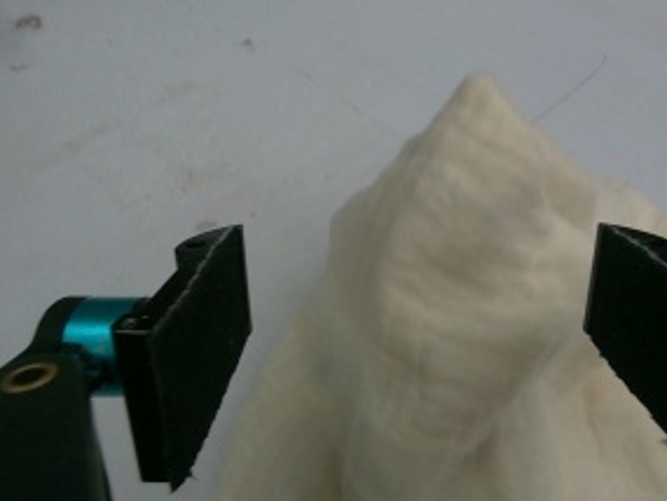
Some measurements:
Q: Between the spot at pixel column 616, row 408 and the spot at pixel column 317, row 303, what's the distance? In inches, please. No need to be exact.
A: About 4 in, straight-line.
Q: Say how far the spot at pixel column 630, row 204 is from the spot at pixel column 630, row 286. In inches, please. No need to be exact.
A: I get 6 in.
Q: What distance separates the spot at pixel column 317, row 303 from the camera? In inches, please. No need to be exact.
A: The depth is 7 in.
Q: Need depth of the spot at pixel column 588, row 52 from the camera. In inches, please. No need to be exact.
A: That's 11 in.
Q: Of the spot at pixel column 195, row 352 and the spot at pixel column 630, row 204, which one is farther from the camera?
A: The spot at pixel column 630, row 204 is further.
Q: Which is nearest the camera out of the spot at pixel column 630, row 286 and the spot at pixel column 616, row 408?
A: The spot at pixel column 630, row 286.
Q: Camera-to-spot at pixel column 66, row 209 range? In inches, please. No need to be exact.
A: It's 9 in away.
